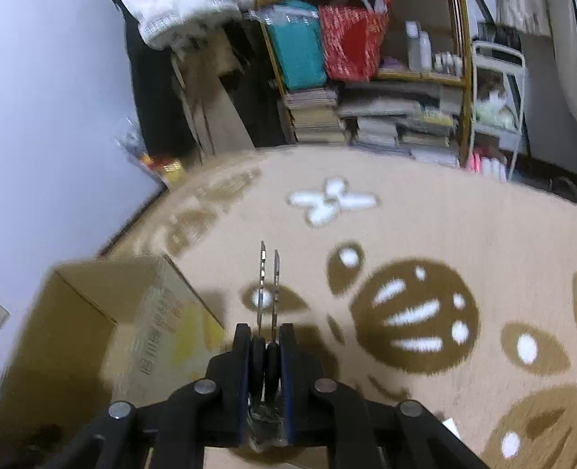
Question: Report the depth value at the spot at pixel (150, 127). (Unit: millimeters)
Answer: 890

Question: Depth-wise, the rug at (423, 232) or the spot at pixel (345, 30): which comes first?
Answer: rug at (423, 232)

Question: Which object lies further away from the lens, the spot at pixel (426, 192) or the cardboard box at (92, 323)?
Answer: spot at pixel (426, 192)

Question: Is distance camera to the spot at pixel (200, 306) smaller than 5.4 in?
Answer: No.

